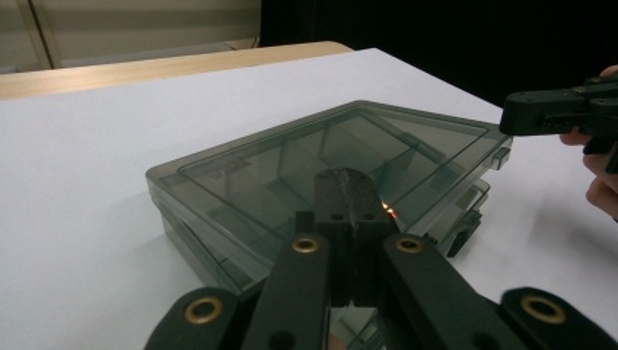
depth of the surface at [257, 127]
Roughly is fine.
Maybe 0.31 metres.
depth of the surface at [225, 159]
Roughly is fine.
Maybe 0.20 metres.
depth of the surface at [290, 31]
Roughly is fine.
Maybe 1.34 metres.
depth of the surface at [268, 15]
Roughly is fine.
Maybe 1.29 metres.
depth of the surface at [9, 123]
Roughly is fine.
Maybe 0.25 metres.
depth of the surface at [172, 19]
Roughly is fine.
Maybe 1.41 metres.
